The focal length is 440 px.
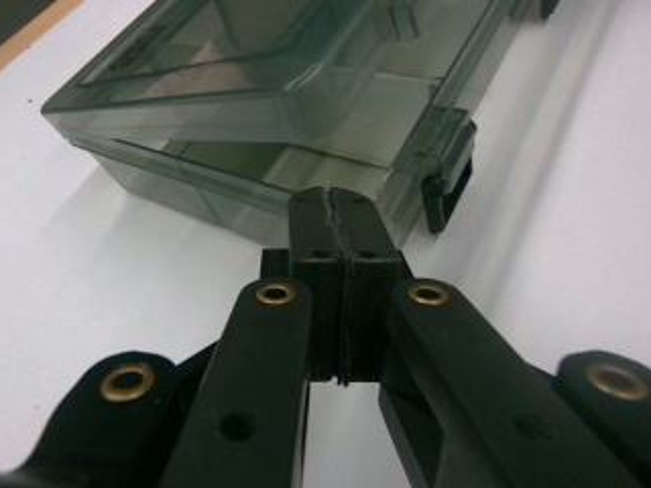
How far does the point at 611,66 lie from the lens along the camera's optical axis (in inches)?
6.78

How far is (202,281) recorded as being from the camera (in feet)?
0.52

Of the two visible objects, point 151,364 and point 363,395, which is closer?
point 151,364

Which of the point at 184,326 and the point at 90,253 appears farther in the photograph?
the point at 90,253

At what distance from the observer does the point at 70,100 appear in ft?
0.51

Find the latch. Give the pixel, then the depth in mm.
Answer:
[448, 188], 126 mm

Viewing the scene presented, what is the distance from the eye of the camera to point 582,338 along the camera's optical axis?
121mm

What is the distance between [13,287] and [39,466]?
164mm

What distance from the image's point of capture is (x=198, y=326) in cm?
14.7

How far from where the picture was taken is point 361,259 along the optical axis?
0.262ft

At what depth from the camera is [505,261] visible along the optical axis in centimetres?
13.7

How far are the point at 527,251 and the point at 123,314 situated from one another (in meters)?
0.14

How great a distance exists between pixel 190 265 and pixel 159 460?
11.5cm

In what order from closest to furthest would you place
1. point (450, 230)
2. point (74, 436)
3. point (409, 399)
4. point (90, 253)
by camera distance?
point (74, 436) < point (409, 399) < point (450, 230) < point (90, 253)

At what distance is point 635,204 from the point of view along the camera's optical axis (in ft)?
0.46

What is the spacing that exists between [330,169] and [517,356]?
0.397 feet

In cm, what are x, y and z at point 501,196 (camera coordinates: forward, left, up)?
(15.0, -5.8, 1.6)

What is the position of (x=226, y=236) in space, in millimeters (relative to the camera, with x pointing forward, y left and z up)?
(165, 38, 3)
